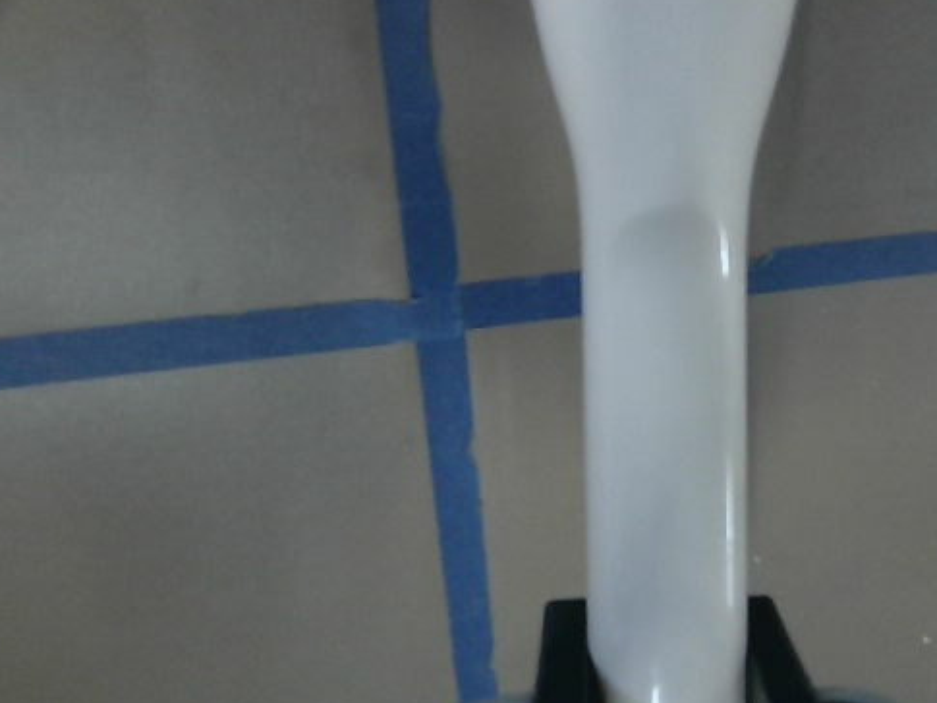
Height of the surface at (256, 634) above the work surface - 0.0 centimeters
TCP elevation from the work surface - 4.8 centimeters
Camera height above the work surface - 16.6 centimeters
